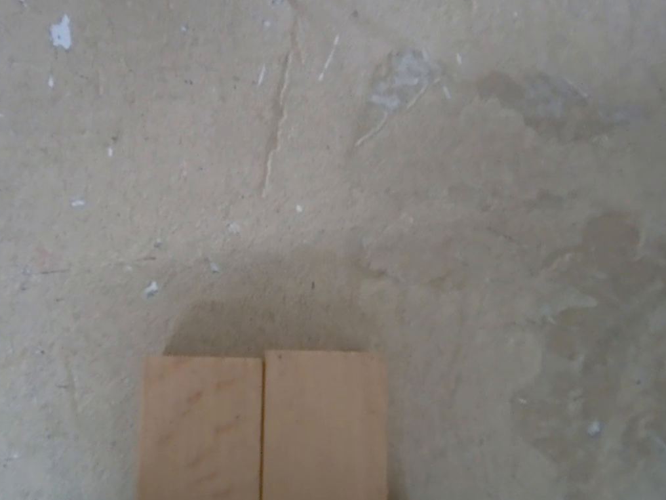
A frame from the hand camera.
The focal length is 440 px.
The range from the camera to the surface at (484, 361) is 4.3 in.
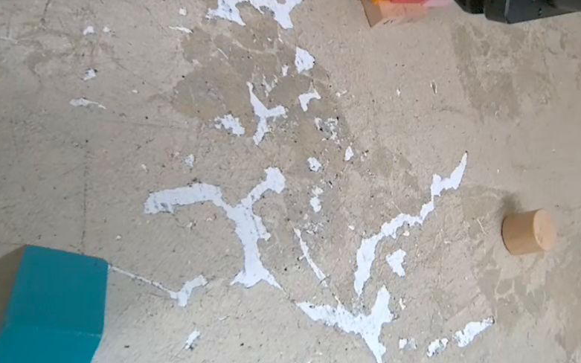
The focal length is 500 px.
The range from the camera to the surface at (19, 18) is 9.2 in.
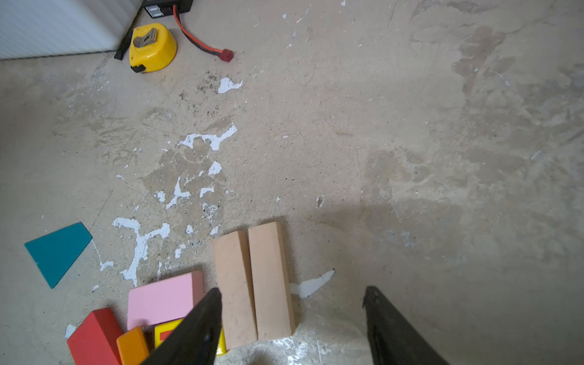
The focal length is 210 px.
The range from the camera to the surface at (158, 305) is 6.7 in.
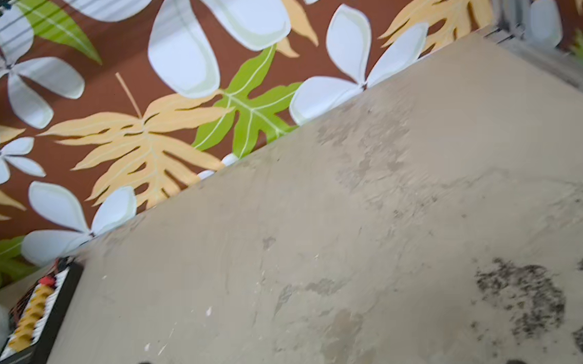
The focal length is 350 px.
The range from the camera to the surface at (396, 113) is 16.4 in.
